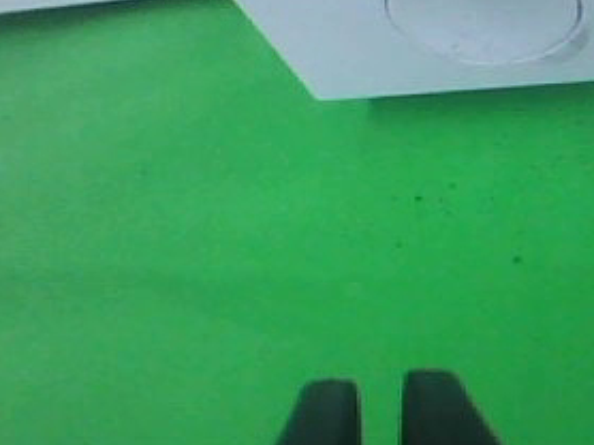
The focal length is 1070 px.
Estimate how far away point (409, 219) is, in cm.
23.7
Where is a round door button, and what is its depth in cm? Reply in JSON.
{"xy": [483, 7], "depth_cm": 18.1}
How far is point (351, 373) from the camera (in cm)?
22.4
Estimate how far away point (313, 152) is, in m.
0.254
